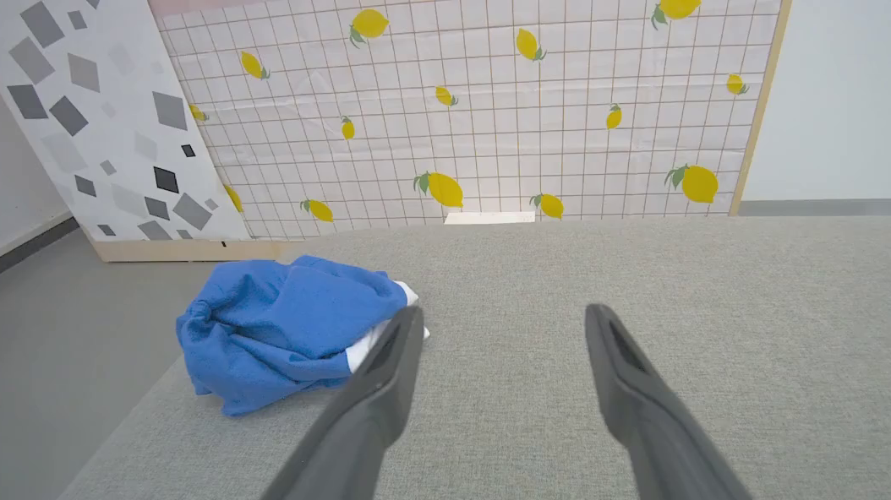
4.4 cm of clearance, enough for the blue fabric? (Y/N)
N

